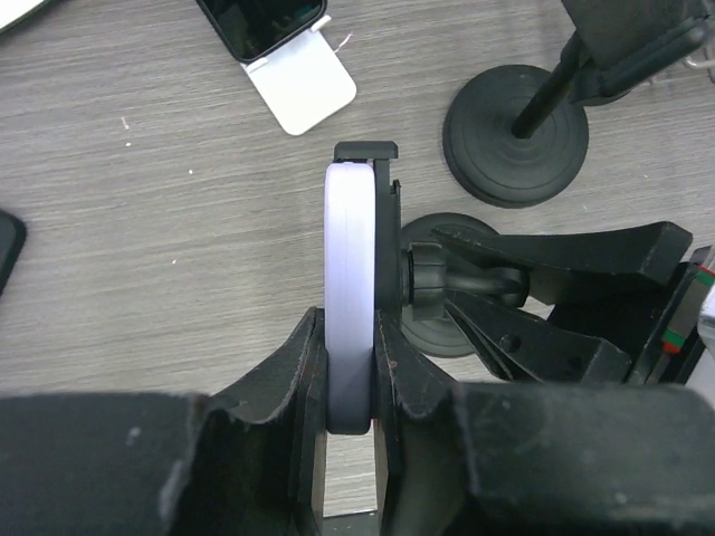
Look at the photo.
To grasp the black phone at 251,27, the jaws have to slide left.
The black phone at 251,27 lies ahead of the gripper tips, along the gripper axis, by 8.6 in.
